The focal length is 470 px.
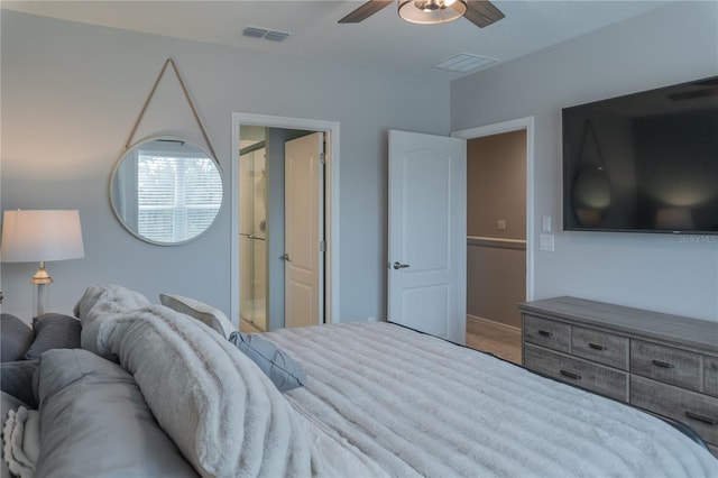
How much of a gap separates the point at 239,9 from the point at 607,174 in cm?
255

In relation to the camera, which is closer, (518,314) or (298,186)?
(298,186)

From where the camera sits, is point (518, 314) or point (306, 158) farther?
point (518, 314)

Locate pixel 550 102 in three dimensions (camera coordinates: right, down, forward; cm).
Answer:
(144, -103, 353)

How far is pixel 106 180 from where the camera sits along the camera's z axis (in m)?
3.07

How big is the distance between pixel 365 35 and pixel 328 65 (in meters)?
0.63

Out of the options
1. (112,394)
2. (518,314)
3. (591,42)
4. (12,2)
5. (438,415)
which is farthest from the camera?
(518,314)

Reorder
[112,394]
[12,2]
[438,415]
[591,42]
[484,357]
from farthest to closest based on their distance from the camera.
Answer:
[591,42]
[12,2]
[484,357]
[438,415]
[112,394]

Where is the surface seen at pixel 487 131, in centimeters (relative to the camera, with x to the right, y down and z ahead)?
(112, -93, 409)

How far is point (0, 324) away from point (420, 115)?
3.49 metres

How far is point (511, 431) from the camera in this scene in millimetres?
1297

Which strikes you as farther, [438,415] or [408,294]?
[408,294]

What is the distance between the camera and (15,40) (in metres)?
2.80

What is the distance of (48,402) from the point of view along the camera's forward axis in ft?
3.60

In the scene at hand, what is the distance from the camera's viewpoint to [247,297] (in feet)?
18.5

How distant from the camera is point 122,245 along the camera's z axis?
3123 millimetres

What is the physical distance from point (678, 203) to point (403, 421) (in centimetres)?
228

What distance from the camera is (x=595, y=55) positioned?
3.21 m

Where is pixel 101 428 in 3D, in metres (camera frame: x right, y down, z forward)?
(-0.50, 0.36, 0.90)

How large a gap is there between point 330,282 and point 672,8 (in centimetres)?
294

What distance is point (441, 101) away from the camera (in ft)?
14.5

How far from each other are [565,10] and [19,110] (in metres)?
3.37

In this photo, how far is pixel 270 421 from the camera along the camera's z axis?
0.92 metres
